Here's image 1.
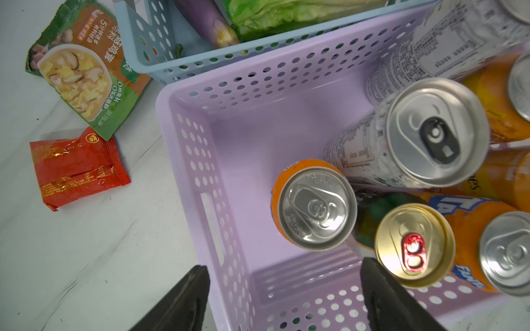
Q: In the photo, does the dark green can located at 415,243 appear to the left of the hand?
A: Nope
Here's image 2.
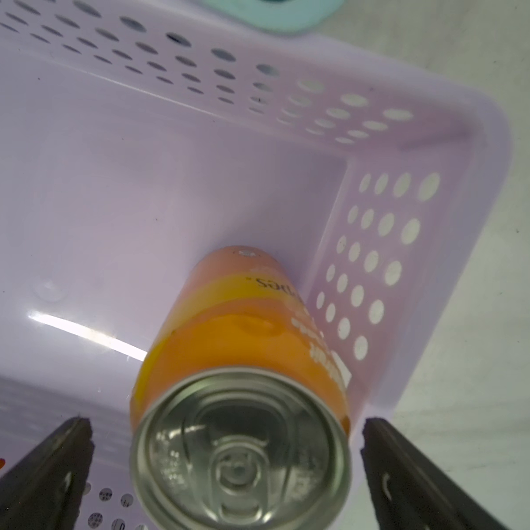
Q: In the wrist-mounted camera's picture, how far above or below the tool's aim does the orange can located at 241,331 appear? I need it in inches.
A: That's 1.6 inches up, gripper frame.
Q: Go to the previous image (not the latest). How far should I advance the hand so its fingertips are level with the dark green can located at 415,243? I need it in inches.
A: The dark green can located at 415,243: 1.0 inches.
